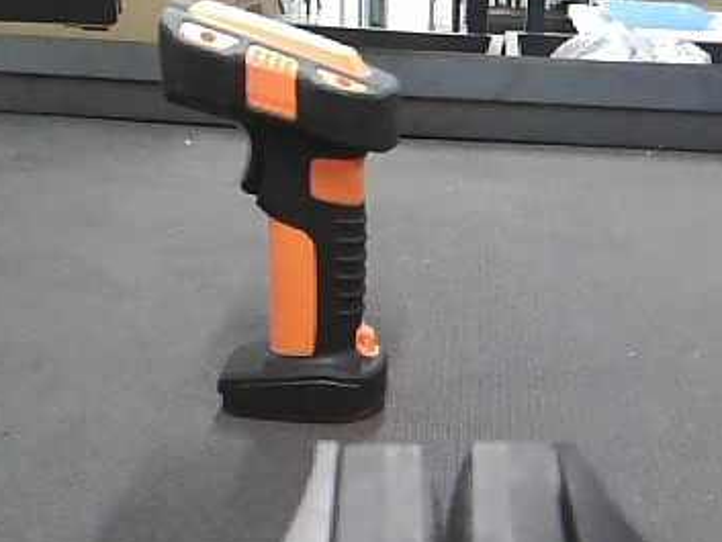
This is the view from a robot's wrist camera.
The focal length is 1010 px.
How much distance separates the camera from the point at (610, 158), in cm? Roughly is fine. about 93 centimetres
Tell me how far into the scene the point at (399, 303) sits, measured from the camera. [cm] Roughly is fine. about 61 centimetres
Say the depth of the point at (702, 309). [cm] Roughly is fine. about 60 centimetres
